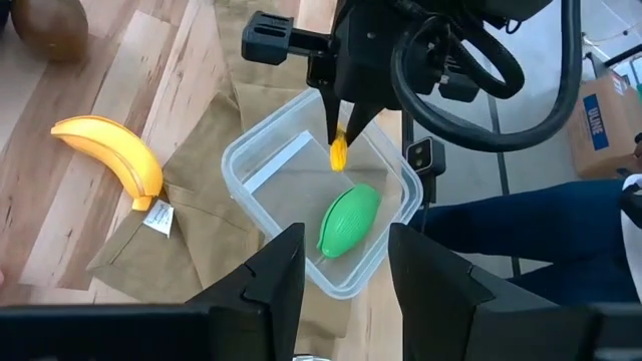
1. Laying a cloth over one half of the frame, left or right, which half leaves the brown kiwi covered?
left
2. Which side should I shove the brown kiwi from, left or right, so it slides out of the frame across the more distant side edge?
left
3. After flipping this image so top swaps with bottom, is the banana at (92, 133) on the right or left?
left
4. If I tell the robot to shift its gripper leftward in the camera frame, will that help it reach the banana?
yes
